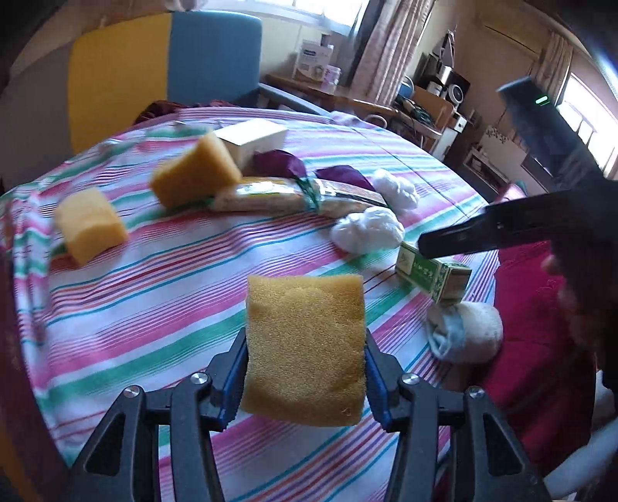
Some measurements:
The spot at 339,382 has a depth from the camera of 94 millimeters.
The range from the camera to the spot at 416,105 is 1388 millimeters.
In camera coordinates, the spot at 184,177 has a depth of 177 millimeters.
